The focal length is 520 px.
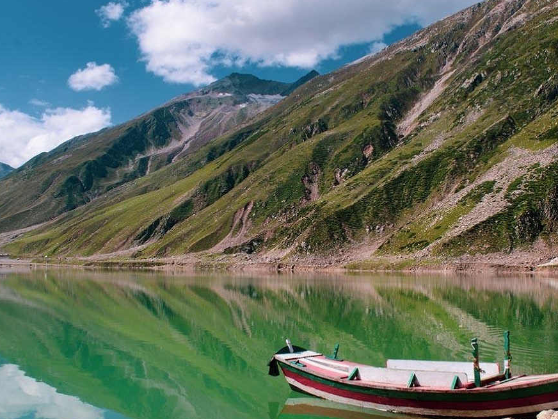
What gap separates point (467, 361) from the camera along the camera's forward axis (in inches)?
1451

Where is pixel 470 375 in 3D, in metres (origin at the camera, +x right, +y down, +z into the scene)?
(10.67, 9.24, 28.59)

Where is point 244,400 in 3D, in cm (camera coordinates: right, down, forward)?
(-214, 1186, 3256)

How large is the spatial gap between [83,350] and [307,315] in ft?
90.0

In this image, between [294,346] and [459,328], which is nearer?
[294,346]

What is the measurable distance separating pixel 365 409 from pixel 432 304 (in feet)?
148

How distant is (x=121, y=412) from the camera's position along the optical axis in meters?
31.0

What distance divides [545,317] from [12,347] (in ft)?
181

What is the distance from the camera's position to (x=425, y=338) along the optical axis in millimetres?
46769

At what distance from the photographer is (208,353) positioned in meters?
47.3

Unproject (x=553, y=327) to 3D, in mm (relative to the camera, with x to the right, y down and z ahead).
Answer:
(25936, 11156, 48162)

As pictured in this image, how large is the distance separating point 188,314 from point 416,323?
3280cm

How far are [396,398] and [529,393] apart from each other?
645cm

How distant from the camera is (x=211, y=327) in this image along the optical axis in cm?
6167

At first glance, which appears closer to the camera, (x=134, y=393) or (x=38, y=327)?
(x=134, y=393)

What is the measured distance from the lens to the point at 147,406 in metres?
32.0

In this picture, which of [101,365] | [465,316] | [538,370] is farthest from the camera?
[465,316]

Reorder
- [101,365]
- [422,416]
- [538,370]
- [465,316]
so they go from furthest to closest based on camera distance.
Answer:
[465,316], [101,365], [538,370], [422,416]

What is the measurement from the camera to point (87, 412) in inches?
1225

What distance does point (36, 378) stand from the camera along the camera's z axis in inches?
1582

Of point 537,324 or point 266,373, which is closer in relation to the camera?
point 266,373

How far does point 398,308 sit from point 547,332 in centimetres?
2365

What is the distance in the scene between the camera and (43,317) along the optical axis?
75120mm
